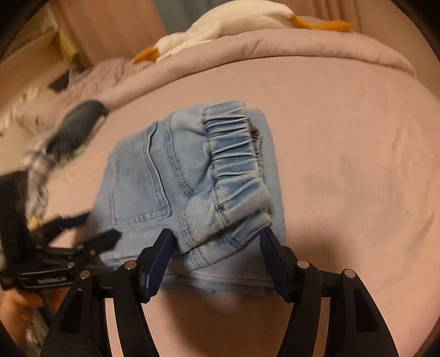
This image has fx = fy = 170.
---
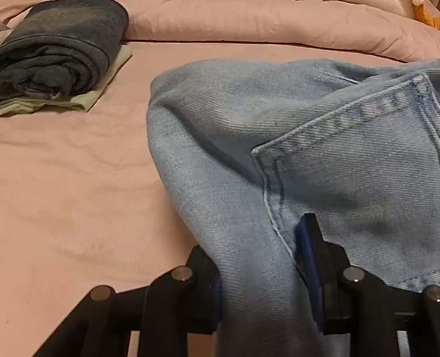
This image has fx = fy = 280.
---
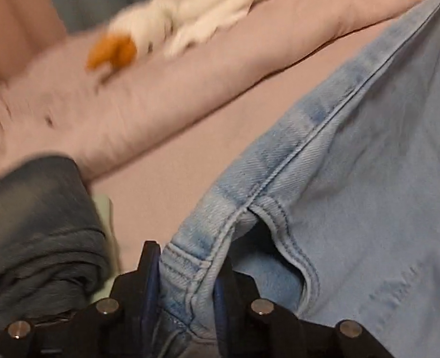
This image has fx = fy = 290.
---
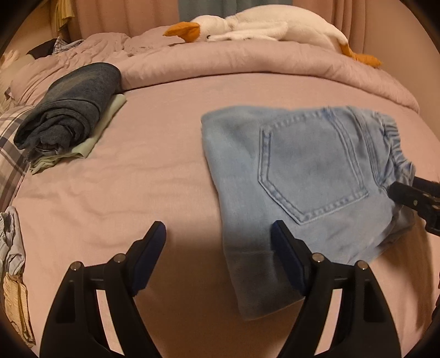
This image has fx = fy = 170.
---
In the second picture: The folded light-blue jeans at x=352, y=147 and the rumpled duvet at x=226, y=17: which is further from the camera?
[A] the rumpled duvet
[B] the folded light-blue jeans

A

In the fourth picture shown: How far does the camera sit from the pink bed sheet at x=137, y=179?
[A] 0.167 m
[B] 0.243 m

A

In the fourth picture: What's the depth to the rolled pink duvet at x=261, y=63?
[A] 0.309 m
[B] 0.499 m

A

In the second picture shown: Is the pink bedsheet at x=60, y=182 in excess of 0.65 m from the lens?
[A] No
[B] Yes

A

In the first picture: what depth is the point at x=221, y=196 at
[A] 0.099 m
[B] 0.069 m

A

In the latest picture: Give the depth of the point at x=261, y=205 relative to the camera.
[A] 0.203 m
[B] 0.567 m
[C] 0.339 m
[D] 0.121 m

D

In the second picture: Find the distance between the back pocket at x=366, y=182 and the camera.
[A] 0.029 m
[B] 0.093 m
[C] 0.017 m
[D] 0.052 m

B

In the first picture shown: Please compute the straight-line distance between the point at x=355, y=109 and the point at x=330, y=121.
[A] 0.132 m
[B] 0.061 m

B

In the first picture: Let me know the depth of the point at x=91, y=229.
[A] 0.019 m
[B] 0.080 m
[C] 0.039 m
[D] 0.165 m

D

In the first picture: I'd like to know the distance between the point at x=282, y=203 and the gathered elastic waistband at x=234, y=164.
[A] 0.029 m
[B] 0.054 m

B

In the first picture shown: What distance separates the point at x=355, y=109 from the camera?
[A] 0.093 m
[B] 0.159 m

B

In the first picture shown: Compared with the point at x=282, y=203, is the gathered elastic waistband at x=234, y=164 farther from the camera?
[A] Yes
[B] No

B

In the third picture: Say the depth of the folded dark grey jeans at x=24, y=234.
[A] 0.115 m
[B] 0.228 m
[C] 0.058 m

B

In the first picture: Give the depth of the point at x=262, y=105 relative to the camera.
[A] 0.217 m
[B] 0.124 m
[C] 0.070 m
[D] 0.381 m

A

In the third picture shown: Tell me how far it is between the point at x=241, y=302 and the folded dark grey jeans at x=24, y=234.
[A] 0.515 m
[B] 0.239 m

B

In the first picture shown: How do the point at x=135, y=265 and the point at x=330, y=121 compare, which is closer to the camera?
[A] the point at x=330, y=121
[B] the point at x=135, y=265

B

